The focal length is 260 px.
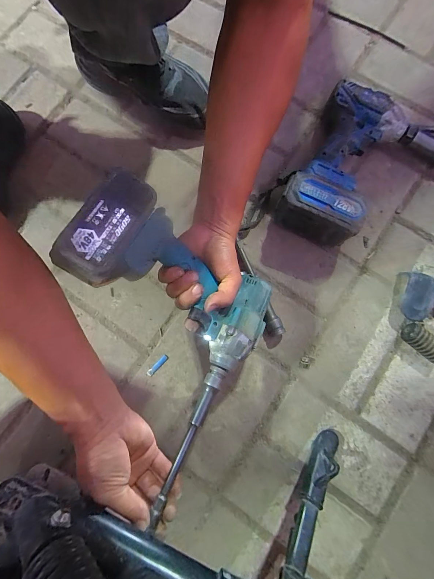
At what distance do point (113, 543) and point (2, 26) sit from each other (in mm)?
866

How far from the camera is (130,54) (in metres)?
0.272

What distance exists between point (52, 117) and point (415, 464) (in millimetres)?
808

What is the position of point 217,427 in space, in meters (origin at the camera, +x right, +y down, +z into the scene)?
(0.001, 0.200, 0.384)

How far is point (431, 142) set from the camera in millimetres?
388

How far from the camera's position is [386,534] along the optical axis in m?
0.350

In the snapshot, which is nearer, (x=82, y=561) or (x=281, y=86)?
(x=82, y=561)

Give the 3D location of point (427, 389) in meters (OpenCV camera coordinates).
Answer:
(0.307, 0.146, 0.376)

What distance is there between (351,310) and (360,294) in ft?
0.095

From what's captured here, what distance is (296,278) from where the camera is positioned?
16.26 inches

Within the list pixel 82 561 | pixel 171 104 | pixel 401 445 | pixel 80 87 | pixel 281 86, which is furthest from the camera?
pixel 80 87

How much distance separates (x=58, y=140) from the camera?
1.583 ft

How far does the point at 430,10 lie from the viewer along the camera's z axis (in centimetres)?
48.7

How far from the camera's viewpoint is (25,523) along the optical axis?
22.3 centimetres

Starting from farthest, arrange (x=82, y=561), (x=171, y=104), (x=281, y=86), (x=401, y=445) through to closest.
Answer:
(x=171, y=104) > (x=401, y=445) > (x=281, y=86) > (x=82, y=561)

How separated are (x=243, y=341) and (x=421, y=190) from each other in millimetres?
403

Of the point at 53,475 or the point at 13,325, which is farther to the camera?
the point at 53,475

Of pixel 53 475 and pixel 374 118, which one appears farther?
pixel 374 118

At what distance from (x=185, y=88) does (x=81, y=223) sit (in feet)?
1.088

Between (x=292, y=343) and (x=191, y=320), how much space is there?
0.173m

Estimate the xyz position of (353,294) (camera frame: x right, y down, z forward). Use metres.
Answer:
(0.212, 0.009, 0.404)

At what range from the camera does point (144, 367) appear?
0.407 metres

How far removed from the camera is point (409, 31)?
48.6 centimetres
